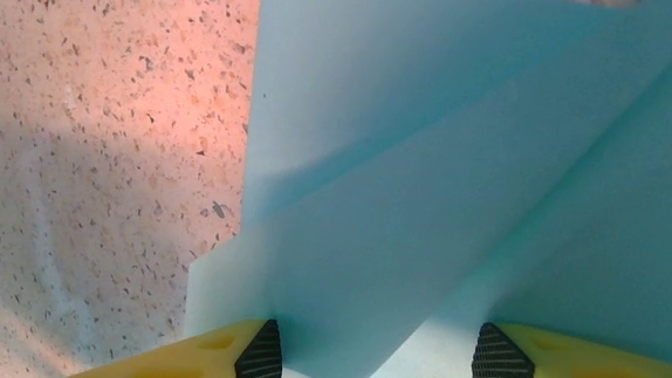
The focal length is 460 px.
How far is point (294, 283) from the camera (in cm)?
10.5
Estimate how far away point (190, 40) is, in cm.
11.6
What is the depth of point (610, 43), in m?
0.069
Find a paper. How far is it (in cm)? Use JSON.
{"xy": [430, 105], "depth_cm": 8.6}
